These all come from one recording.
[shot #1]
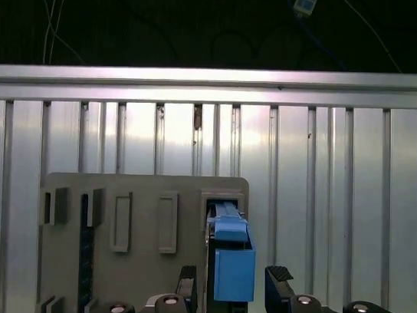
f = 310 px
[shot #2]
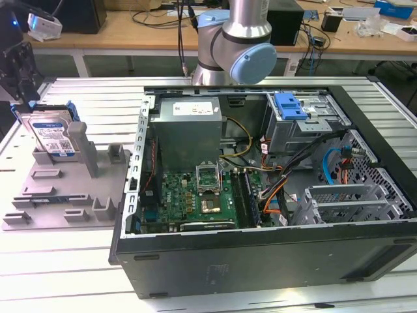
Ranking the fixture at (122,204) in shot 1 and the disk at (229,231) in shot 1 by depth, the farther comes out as the fixture.
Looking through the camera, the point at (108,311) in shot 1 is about 10.5 centimeters away.
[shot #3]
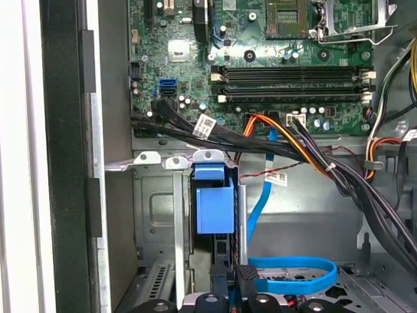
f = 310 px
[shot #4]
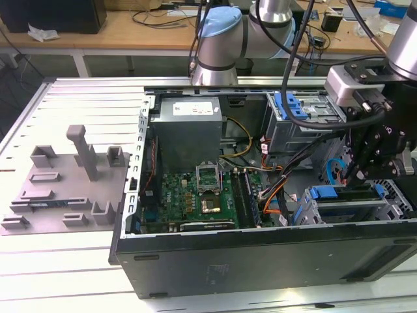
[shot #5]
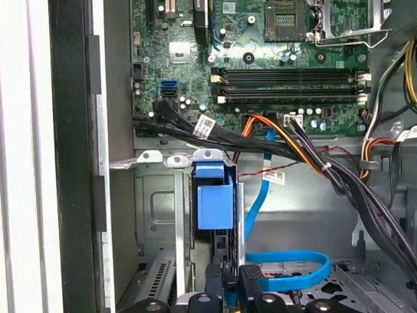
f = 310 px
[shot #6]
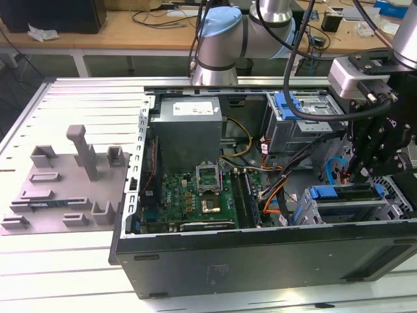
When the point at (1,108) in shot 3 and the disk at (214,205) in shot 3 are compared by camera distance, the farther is the point at (1,108) in shot 3.
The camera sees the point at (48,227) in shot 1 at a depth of 30.9 centimeters.
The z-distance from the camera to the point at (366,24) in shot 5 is 31.1 centimeters.
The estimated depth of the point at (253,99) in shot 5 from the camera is 30.4 centimeters.
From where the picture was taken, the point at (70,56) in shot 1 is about 117.5 centimeters away.
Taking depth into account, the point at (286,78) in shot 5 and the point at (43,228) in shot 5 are 31.5 centimeters apart.
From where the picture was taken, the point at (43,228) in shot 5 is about 34.4 centimeters away.
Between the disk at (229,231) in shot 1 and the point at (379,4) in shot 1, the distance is 135.1 centimeters.
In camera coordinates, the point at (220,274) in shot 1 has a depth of 15.4 centimeters.
